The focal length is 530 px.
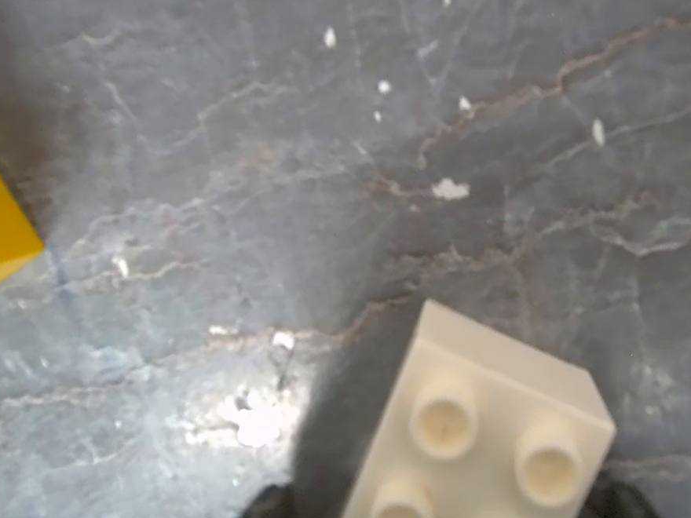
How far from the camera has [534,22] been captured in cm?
8.0

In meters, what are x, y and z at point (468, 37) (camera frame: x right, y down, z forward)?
(0.020, -0.035, 0.083)

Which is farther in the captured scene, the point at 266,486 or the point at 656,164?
the point at 266,486

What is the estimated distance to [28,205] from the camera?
108 mm

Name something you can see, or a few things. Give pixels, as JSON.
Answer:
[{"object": "white brick", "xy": [504, 388]}]

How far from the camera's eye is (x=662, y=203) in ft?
0.266

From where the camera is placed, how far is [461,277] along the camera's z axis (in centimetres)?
9.2

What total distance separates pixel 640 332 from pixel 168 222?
0.086 metres

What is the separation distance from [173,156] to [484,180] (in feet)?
0.180

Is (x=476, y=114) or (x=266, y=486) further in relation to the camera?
(x=266, y=486)

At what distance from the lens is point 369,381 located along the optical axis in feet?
0.329

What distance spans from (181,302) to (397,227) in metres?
0.042

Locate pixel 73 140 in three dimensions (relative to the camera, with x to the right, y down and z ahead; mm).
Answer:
(-46, -20, 104)

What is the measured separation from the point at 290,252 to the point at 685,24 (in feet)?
0.252

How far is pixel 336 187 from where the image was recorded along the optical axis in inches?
3.71

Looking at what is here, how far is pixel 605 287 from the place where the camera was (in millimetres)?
86

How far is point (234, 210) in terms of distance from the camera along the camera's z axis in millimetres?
99
